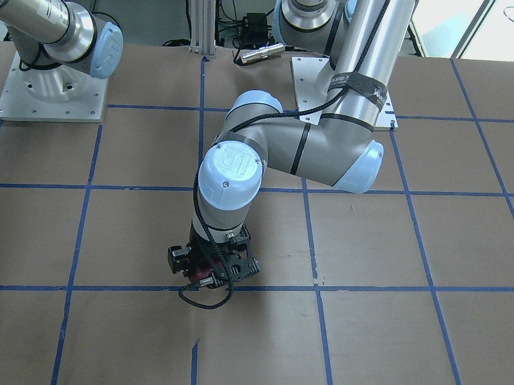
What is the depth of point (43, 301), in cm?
82.7
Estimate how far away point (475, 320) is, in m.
0.848
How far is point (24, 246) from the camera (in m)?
0.879
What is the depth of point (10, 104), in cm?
105.2
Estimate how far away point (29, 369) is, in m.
0.766
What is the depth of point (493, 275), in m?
0.900
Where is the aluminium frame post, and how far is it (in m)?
(203, 12), 1.089 m
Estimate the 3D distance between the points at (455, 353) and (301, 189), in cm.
45.5
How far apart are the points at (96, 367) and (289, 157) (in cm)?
51.0
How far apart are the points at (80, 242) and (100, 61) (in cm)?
37.8
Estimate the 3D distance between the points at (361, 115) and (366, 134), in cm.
2.7
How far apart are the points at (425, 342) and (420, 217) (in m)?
0.281
